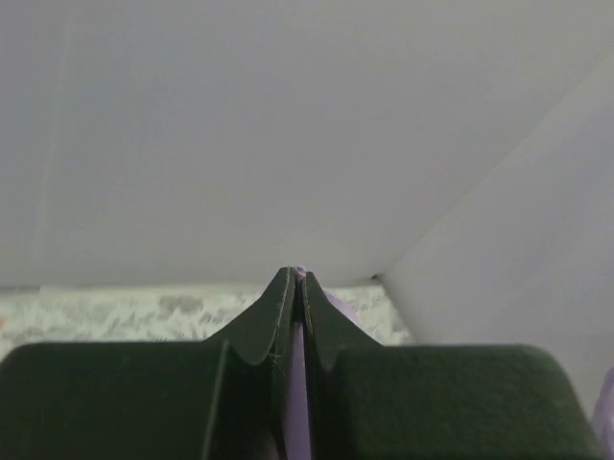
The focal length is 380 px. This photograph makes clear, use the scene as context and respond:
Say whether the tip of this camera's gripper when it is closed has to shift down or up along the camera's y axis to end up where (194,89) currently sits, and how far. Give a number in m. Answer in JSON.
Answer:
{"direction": "up", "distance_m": 0.186}

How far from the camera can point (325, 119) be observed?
55.0cm

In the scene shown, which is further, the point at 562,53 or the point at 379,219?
the point at 379,219

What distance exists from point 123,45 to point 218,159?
18.7cm

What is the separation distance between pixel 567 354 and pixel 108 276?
85.0 centimetres

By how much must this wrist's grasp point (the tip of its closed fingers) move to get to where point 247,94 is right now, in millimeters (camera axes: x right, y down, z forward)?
(-63, -192, 321)

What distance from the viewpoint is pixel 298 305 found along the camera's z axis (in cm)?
11.1

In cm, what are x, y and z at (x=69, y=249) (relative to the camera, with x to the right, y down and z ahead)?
(-33.7, 2.4, 54.7)

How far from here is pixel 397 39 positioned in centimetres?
49.6

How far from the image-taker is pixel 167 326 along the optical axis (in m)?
0.626

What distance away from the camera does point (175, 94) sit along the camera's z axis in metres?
0.432

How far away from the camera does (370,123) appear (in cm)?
59.1

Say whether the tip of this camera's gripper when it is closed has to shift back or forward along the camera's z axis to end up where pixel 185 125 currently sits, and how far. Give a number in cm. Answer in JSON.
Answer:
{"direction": "forward", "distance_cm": 31.9}

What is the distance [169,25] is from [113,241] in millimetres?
332

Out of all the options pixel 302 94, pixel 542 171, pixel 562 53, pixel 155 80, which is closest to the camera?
pixel 155 80

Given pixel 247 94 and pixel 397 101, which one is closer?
pixel 247 94

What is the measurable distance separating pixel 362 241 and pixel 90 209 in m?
0.560

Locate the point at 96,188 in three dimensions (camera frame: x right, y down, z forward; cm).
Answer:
(-26.4, -5.9, 48.5)

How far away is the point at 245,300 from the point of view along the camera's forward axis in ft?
2.462

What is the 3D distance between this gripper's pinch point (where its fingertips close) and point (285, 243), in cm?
60.6

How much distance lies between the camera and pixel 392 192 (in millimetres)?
763

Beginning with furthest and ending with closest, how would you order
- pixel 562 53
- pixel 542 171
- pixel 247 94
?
1. pixel 542 171
2. pixel 562 53
3. pixel 247 94

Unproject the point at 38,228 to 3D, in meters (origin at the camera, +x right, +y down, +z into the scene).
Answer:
(-0.349, -0.007, 0.498)

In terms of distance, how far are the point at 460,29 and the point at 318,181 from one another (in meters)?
0.304

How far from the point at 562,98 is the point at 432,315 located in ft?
1.807

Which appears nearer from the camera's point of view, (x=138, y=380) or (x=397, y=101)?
(x=138, y=380)

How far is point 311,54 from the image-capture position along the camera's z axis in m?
0.463
